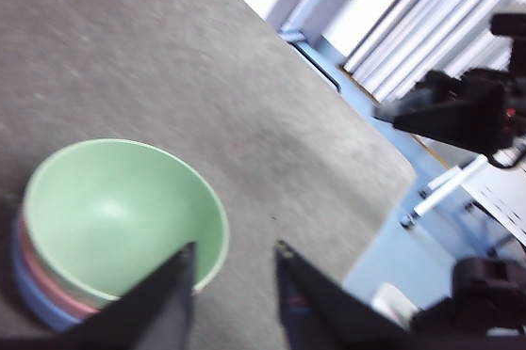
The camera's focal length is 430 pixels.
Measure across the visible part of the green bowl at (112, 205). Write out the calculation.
Physical span ≈ 15.9 cm
Edges: (28, 235), (220, 201)
Apparent span = sqrt((220 - 28)^2 + (235 - 201)^2) = 195 px
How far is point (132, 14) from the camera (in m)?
0.756
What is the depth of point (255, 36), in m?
0.988
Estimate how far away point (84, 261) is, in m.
0.376
